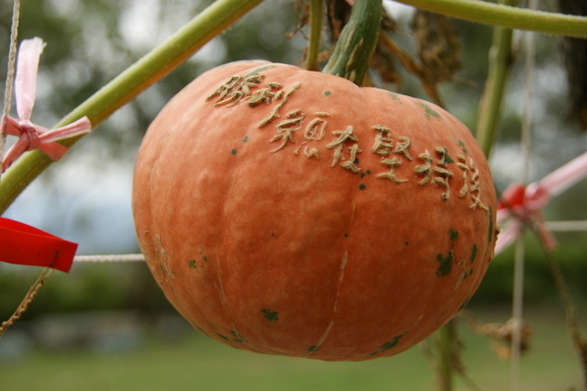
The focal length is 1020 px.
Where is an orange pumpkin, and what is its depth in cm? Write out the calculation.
Position in the image: (312, 212)
Edge pixels: (136, 176), (491, 248)
Size in the image = √((491 − 136)² + (248 − 176)²) = 362 px
Real size ≈ 22.0 cm
Depth = focal length × real size / size in the image = 1020 × 22.0 / 362 = 62.0 cm
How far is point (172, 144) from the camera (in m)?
0.652
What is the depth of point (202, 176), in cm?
62.6
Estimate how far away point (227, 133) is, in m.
0.629
